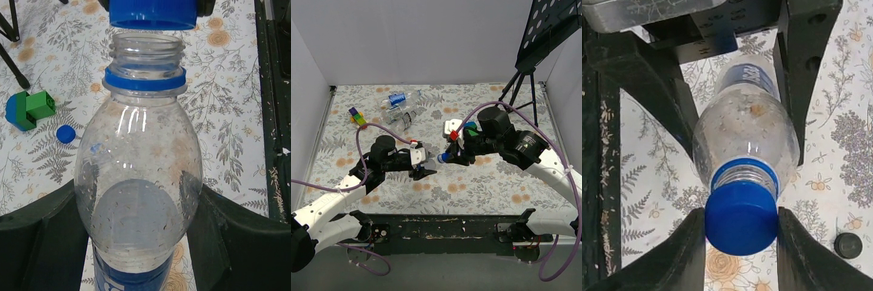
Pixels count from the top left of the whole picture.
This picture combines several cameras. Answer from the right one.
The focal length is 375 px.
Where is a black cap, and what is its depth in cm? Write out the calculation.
Pixel: (848, 245)
Opposite edges: (834, 245), (862, 245)
Size in pixels = 862 - 834 = 28 px
Real size ≈ 3.2 cm
Depth = focal length * real size / size in pixels = 375 * 3.2 / 28 = 42.9 cm
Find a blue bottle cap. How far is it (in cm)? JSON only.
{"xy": [741, 215], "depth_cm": 14.2}
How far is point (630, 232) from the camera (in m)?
0.408
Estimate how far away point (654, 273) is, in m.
0.083
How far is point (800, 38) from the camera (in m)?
0.163
